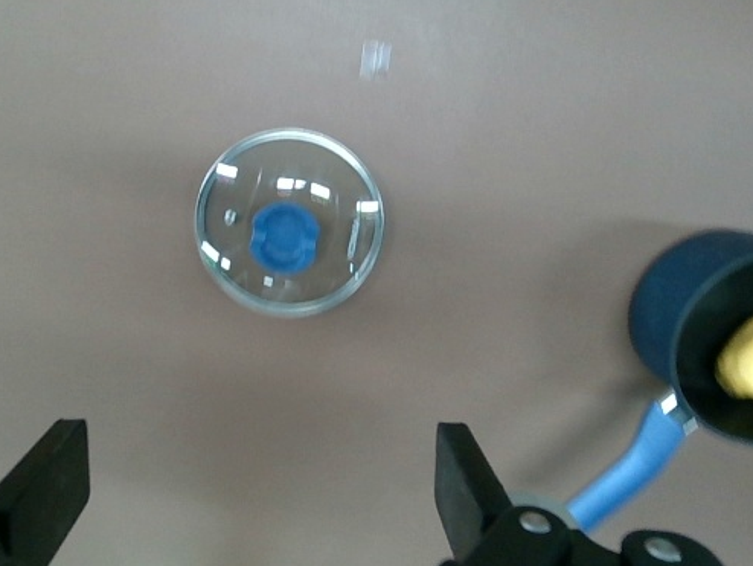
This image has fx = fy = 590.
In the photo, the pot at (677, 315) appears, relative to the lid, more to the right.
Toward the lid, the pot at (677, 315) must move in the image in this vertical direction: up.
